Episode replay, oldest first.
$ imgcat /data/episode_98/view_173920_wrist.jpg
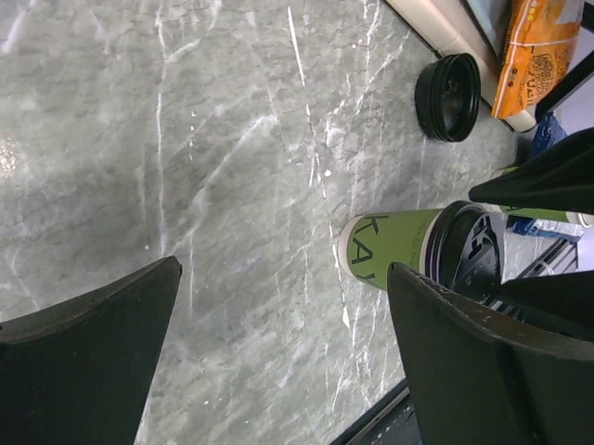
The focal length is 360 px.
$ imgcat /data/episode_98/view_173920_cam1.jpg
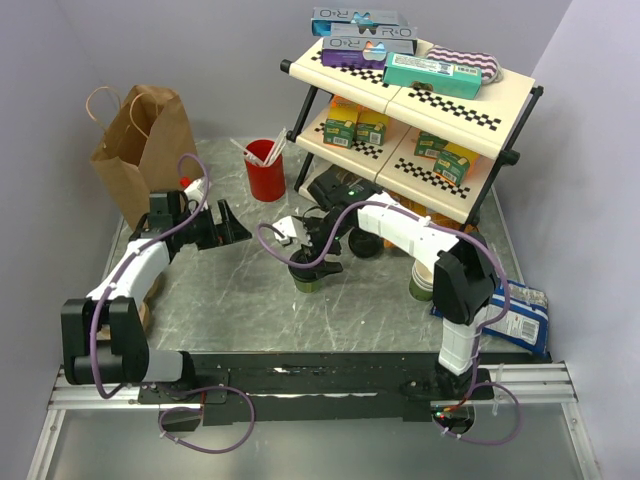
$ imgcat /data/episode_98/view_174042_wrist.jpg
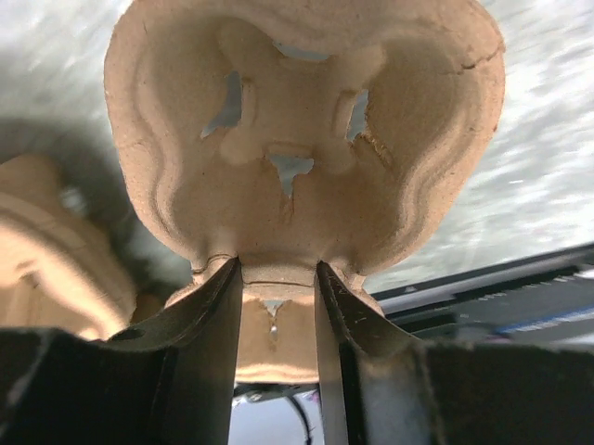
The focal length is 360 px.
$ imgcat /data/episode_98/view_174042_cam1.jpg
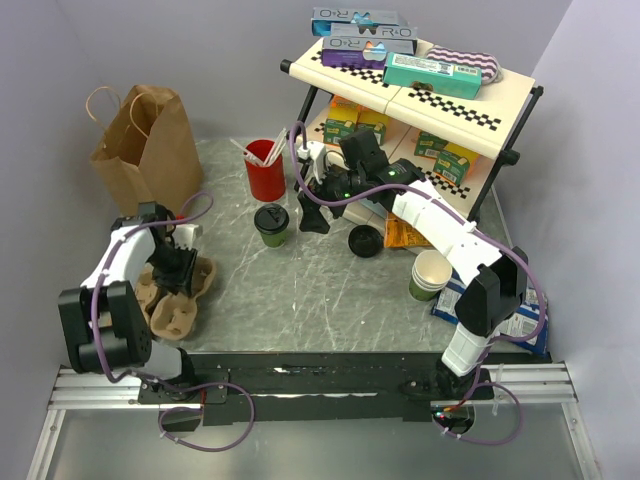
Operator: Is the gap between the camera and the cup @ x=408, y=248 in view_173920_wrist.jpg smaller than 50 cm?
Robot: yes
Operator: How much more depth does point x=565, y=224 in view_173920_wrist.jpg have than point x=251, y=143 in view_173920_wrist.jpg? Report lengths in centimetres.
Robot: 33.1 cm
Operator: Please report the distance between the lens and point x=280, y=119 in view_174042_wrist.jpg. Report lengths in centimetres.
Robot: 13.9 cm
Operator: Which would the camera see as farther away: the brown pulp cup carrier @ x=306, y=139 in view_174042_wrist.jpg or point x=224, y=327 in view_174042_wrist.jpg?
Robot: the brown pulp cup carrier @ x=306, y=139 in view_174042_wrist.jpg
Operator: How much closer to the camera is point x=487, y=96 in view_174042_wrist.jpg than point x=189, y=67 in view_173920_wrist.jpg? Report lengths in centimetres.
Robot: 15.2 cm
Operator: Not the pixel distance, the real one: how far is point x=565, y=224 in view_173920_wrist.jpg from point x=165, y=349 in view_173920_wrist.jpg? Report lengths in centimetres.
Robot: 65.9 cm
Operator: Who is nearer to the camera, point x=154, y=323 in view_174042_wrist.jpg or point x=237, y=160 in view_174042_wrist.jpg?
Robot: point x=154, y=323 in view_174042_wrist.jpg
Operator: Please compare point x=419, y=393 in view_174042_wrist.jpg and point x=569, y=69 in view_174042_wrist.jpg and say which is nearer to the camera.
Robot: point x=419, y=393 in view_174042_wrist.jpg
